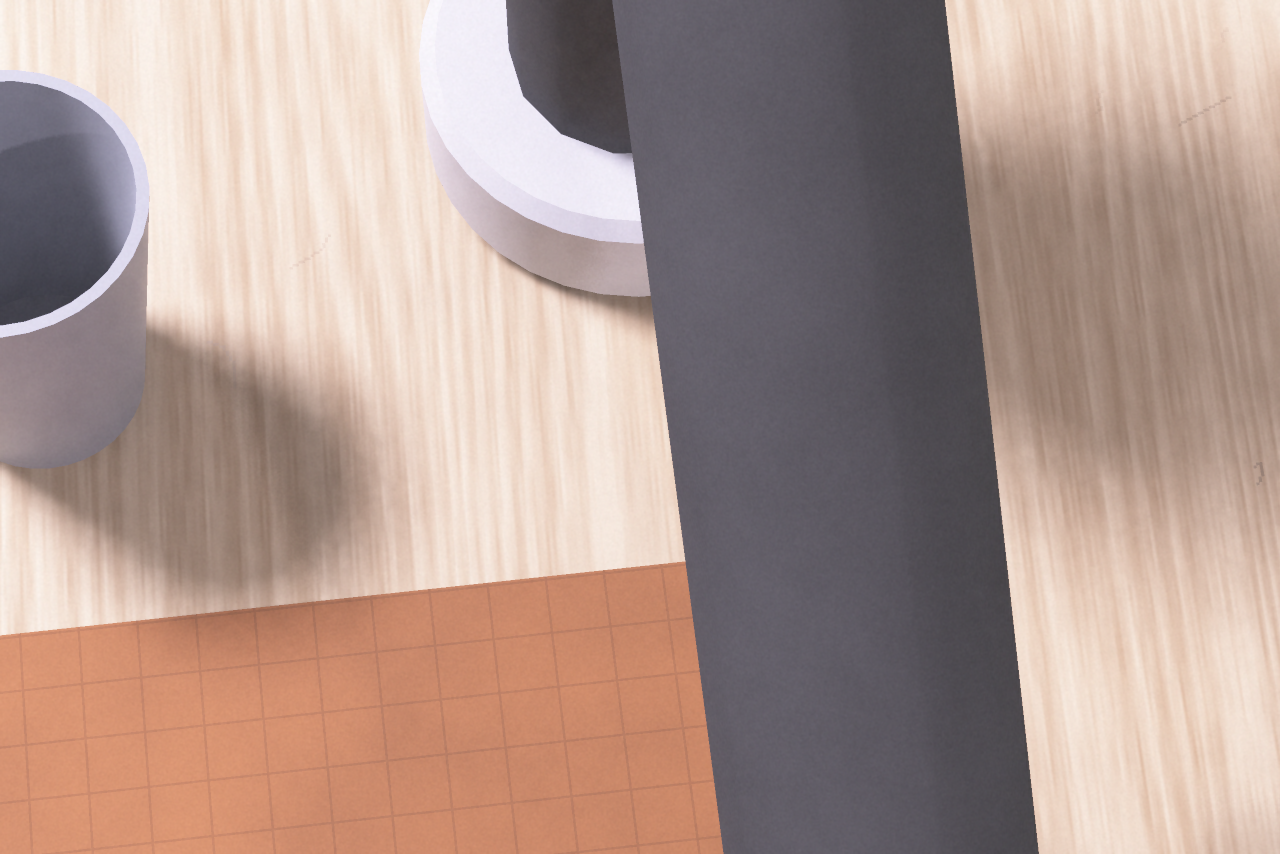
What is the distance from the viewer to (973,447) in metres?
0.80

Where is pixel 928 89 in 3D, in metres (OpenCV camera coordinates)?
(0.054, -0.063, 0.785)

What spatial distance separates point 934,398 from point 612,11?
19.9 centimetres

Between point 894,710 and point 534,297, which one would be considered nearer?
point 894,710

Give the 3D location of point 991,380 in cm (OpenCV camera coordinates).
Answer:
(8.6, -1.1, 103.0)

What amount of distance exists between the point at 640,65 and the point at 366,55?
295 millimetres

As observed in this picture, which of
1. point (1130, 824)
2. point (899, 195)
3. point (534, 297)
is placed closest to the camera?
point (899, 195)

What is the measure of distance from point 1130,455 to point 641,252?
12.9 cm

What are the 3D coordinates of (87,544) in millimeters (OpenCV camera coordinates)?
(-133, 28, 1010)

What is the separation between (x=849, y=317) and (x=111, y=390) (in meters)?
0.27

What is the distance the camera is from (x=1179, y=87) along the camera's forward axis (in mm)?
1067

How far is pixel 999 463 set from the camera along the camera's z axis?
40.14 inches

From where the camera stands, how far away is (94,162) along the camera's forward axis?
38.60 inches

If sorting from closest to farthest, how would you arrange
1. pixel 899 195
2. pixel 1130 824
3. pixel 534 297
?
1. pixel 899 195
2. pixel 1130 824
3. pixel 534 297

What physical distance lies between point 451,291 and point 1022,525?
6.03 inches

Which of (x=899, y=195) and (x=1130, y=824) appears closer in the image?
(x=899, y=195)

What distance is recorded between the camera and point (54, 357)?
955mm

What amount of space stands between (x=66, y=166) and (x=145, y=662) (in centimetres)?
11.9

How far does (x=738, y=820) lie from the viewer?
824 mm

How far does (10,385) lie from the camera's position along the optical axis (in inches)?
37.99

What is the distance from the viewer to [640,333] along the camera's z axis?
1036mm

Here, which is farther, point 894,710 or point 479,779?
point 479,779

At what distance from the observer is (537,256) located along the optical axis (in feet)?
3.38
